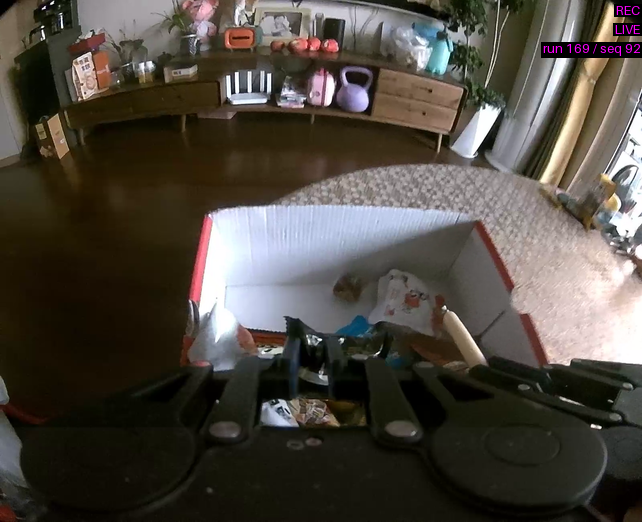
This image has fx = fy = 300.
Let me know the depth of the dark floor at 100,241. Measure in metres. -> ~1.01 meters
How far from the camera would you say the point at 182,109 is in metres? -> ~1.42 meters
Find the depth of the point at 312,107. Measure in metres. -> ~1.46 meters
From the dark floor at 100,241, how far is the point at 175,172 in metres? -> ~0.51 meters
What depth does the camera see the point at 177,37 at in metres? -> ~1.23 meters
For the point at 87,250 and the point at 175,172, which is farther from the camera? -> the point at 175,172
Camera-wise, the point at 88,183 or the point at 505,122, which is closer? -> the point at 88,183
